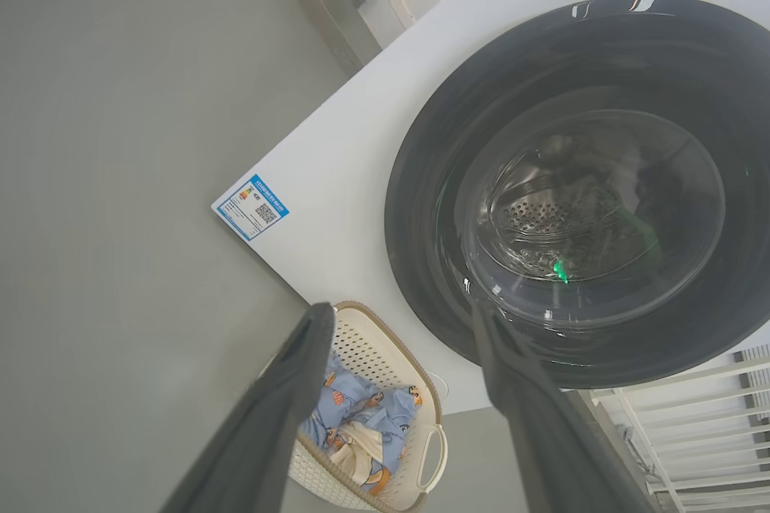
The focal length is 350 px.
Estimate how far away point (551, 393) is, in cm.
7.4
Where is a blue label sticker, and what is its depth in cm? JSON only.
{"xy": [252, 209], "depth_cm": 50.3}
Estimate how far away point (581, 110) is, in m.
0.359
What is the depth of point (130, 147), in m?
0.485
